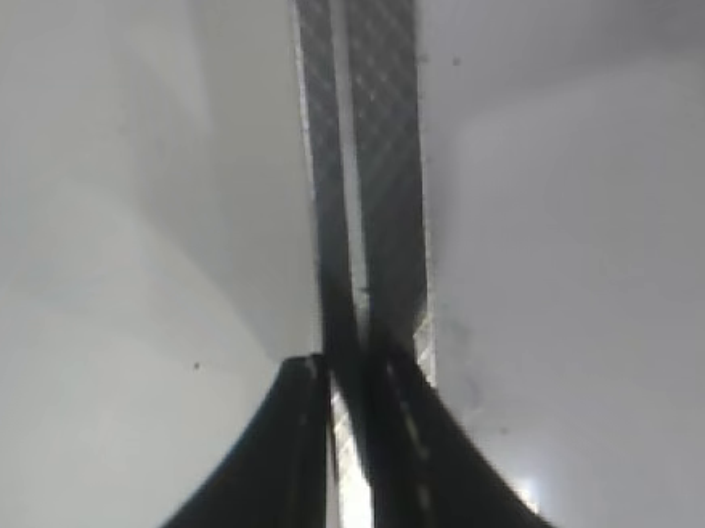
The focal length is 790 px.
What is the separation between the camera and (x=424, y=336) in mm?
125

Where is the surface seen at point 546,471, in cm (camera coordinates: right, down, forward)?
(3.2, 3.4, 13.5)

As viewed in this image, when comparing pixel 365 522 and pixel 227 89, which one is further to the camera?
pixel 365 522

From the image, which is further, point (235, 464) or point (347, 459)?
point (347, 459)

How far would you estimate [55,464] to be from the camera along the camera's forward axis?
5.44 inches

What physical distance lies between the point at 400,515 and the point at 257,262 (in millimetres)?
50

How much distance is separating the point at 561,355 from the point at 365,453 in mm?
34

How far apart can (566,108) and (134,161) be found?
64 mm

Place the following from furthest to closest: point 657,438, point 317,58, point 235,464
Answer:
1. point 657,438
2. point 317,58
3. point 235,464

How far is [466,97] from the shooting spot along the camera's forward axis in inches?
4.35

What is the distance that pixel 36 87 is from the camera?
0.112 metres

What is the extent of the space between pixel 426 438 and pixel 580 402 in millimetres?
46

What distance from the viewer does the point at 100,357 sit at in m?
0.130

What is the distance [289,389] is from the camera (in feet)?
0.343

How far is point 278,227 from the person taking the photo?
0.121 m

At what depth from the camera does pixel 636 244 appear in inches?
4.66

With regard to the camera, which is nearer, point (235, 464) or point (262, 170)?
point (235, 464)

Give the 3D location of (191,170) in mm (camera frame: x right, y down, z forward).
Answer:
(-24, -14, 118)

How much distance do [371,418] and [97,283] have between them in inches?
1.91

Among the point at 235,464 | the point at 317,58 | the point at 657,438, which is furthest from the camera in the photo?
the point at 657,438

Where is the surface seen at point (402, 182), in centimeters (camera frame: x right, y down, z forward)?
(0.7, -1.2, 11.5)

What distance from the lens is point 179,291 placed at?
12.5 cm

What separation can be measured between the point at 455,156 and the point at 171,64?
0.043 meters
